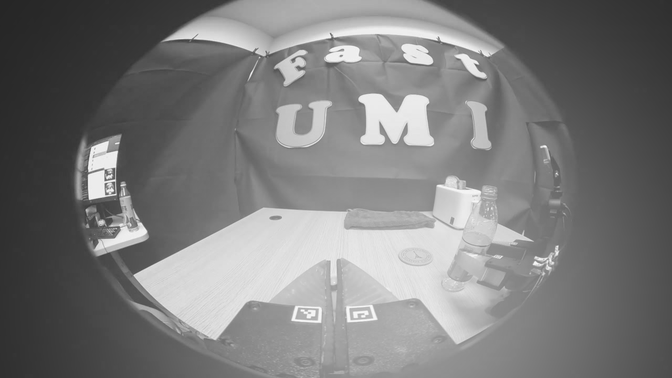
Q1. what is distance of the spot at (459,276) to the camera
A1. About 185 mm.

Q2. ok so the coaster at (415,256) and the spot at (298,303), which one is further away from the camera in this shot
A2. The coaster at (415,256).

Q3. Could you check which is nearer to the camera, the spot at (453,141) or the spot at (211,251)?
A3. The spot at (211,251).

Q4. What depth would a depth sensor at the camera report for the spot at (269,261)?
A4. About 340 mm.

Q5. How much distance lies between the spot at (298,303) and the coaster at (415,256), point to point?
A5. About 367 mm.

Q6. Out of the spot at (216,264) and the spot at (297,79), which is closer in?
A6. The spot at (216,264).

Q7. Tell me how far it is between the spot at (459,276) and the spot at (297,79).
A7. About 1164 mm.

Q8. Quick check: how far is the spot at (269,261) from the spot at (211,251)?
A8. About 176 mm.

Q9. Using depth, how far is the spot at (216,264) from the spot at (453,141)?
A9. About 997 mm.

